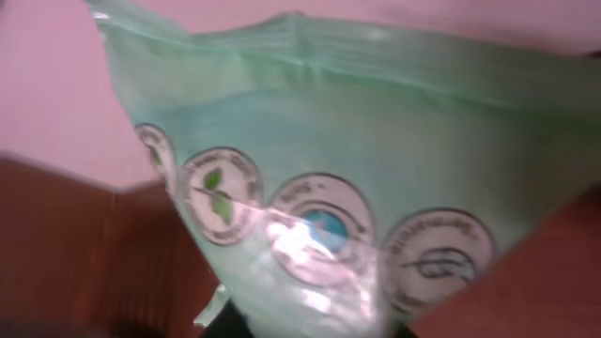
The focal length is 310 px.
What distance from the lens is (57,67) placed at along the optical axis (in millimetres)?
388

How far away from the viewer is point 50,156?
630 millimetres

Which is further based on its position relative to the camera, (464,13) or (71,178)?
(71,178)

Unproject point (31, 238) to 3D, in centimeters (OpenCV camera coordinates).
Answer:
(-56.9, 15.2, 64.4)

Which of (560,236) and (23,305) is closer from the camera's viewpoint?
(560,236)

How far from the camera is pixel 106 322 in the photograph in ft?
1.983

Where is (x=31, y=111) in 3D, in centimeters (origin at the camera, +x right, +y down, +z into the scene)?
(-43.6, -9.3, 49.4)

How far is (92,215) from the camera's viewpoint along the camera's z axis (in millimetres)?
752

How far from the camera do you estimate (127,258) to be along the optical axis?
65.4 centimetres

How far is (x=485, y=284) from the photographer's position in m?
0.270

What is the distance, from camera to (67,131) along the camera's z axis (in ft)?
1.771

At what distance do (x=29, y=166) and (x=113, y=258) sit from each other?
267 millimetres

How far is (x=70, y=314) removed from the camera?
2.219 ft

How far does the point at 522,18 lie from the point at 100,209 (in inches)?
35.20

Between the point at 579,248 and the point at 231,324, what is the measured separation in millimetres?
304

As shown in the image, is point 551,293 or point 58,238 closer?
point 551,293

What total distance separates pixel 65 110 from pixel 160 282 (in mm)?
331

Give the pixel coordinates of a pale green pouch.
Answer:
(310,189)
